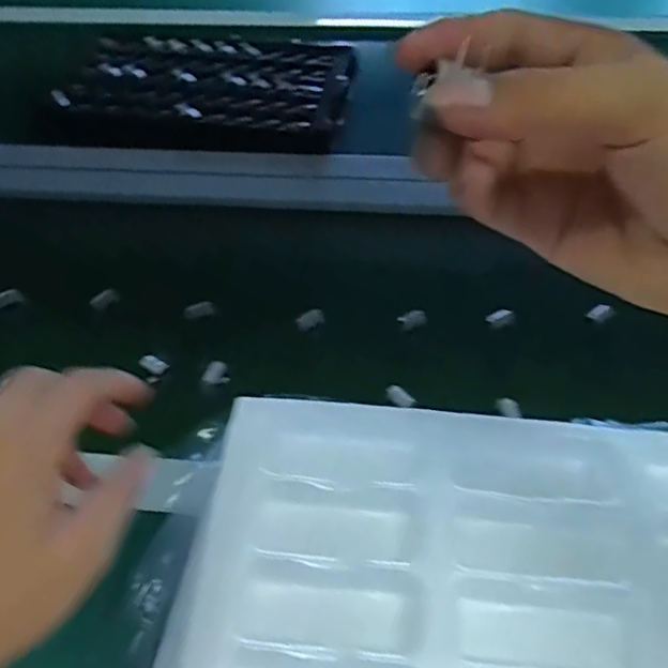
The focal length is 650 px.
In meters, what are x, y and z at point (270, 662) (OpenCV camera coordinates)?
(-0.030, 0.157, 0.309)

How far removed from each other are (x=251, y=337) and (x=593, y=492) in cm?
31.2

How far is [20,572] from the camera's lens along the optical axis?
24.0cm

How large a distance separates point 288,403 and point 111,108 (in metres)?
0.527

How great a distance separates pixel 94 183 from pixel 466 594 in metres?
0.532

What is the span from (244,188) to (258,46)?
0.305 metres

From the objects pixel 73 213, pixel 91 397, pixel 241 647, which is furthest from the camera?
pixel 73 213

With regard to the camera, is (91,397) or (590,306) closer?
(91,397)

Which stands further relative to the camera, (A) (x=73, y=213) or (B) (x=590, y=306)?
(A) (x=73, y=213)

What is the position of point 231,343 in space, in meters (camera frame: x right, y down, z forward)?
(-0.088, 0.008, 0.559)

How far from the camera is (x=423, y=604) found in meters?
0.326

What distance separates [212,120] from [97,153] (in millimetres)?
146

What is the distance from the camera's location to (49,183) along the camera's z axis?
66.0 centimetres

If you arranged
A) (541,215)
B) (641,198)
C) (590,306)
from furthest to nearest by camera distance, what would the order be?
(590,306) > (541,215) > (641,198)

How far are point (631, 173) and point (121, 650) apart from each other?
1.189 ft

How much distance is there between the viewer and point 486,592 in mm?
331

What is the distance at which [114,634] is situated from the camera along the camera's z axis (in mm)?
375

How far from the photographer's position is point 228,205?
65.8 cm

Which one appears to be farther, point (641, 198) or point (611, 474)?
point (611, 474)

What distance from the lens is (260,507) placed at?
0.351 m

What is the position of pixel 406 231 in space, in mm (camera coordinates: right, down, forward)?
(71, -100, 633)

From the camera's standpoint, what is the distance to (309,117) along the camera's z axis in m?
0.732

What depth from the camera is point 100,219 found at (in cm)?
63.5
